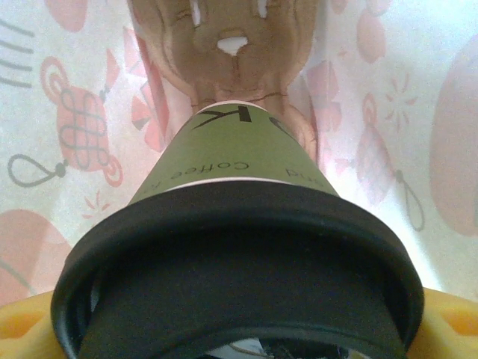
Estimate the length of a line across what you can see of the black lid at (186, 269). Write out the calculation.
True size ≈ 6.9 cm
Edges: (63, 269), (414, 269)
Size in the image = 414 − 63 = 351 px
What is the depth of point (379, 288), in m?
0.062
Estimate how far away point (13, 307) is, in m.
0.070
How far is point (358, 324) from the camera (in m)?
0.049
